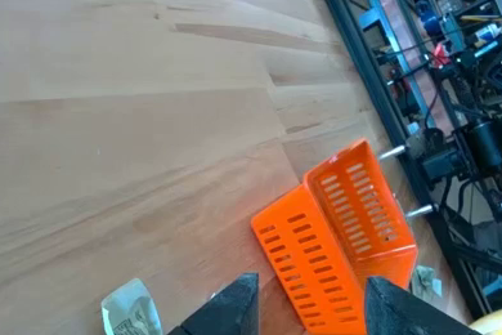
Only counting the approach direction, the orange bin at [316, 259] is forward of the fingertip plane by 5.2 inches.
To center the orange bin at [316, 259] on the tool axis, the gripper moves 0.4 inches right and 1.9 inches down.
